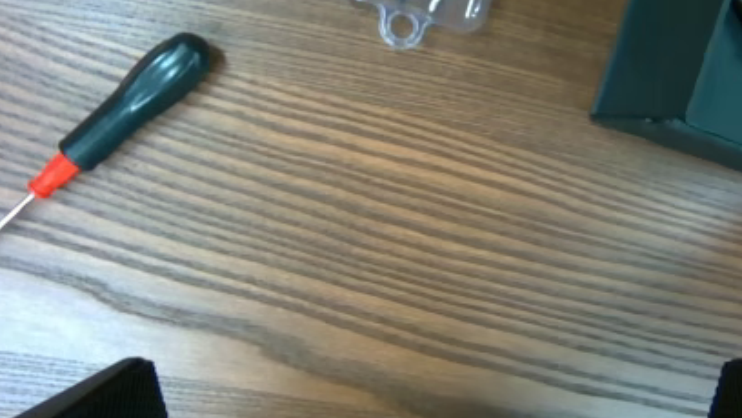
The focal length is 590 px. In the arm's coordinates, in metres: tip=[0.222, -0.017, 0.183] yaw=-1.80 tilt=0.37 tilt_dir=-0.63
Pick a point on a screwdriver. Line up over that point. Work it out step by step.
Screwdriver: at (170, 69)
Spot straight below the gripper: (379, 201)
Offset right in the picture ≈ -0.090 m
Offset up in the picture ≈ 0.061 m
Picture right, in the arm's axes = (cos(yaw), sin(yaw)) = (cos(-1.80), sin(-1.80)) = (-0.227, -0.974)
Picture up, in the arm's axes = (-sin(yaw), cos(yaw)) = (0.974, -0.227)
Move = offset right · picture right + offset up · picture up = -0.090 · (-0.227, -0.974) + 0.061 · (0.974, -0.227) = (0.080, 0.074) m
Goal = tip + move = (0.222, -0.017) + (0.080, 0.074) = (0.302, 0.057) m
Length of the move = √(0.080² + 0.074²) = 0.109 m
Already lined up (within 0.02 m)? 0.109 ≥ 0.02, so no
